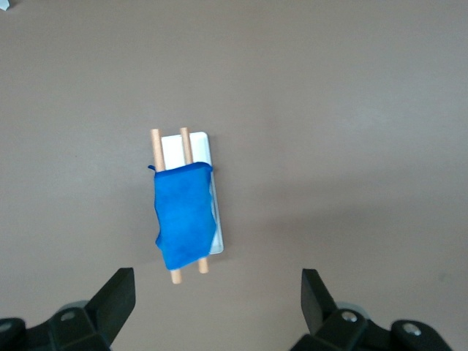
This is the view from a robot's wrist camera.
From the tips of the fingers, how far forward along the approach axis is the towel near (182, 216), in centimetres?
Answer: About 26.8 cm
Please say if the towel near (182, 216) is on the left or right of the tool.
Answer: Left
